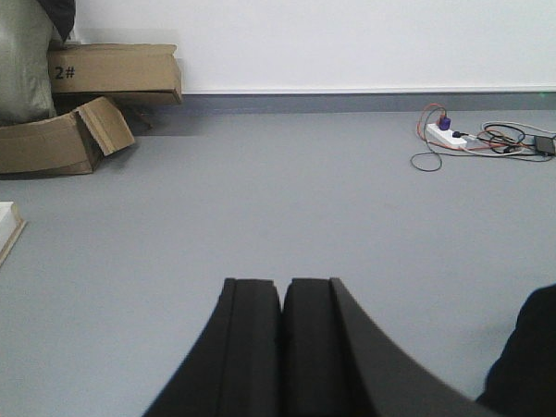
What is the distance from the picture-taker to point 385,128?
2213 millimetres

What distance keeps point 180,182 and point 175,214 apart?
204 millimetres

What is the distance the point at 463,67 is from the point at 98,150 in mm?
1758

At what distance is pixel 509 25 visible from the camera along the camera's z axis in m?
2.13

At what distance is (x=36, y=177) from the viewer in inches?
72.17

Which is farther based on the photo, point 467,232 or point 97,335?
point 467,232

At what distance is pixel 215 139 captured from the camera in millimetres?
2108

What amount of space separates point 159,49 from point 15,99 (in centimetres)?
62.4

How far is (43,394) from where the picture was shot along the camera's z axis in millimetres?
1097

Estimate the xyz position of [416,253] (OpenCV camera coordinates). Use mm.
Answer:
(452, 148, 1507)

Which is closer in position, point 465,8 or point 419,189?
point 419,189

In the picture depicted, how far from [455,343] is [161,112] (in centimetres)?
171.3

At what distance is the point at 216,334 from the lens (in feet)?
0.34

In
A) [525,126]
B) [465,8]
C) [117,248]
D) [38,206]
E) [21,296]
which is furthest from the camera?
[525,126]

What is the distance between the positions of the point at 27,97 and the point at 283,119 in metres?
1.12

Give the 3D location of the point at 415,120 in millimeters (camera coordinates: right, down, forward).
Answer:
(690, -441, 2290)

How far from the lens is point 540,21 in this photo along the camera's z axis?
2.12 metres

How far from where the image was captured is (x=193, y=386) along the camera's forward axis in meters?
0.09

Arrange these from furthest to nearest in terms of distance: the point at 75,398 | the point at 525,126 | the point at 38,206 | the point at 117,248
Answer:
the point at 525,126 → the point at 38,206 → the point at 117,248 → the point at 75,398

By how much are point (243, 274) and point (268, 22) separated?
1.25 meters

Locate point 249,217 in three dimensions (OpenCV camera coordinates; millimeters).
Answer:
(-103, 33, 1644)

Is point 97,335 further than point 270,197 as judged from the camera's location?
No

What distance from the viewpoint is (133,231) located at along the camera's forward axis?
157.4 centimetres
